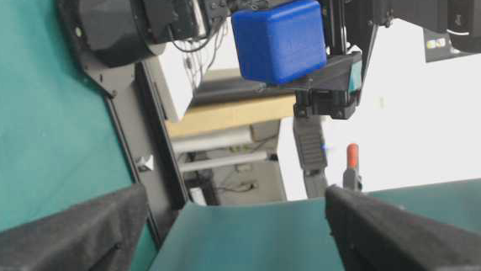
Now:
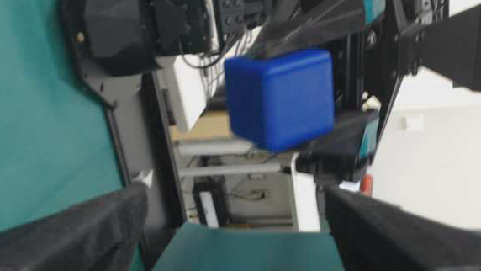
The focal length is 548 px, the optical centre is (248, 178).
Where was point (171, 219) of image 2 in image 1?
[173, 202]
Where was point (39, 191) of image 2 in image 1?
[55, 175]
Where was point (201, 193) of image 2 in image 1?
[191, 190]
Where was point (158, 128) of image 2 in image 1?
[154, 116]
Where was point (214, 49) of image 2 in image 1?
[201, 33]
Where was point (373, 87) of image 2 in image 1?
[353, 40]
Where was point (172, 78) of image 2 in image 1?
[159, 72]
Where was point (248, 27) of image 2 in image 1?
[231, 10]
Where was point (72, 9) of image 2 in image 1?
[68, 7]
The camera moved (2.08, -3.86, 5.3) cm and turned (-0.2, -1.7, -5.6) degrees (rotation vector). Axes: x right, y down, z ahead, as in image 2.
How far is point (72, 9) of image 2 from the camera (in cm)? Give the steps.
Match in image 1: (68, 7)
Lens distortion: small
Without the rotation = (68, 7) rotated by (0.2, 1.7, 5.6) degrees = (103, -9)
Shift in x = 103 - 72 = 31 px
Pixels from centre = 103 - 248 = -145 px
Depth = (focal length * move right - pixels from centre * move ahead) / shift = (548 * 2.08 - (-145) * 5.3) / 31 = (1139.84 - (-768.5)) / 31 = 1908.34 / 31 = 61.6 cm
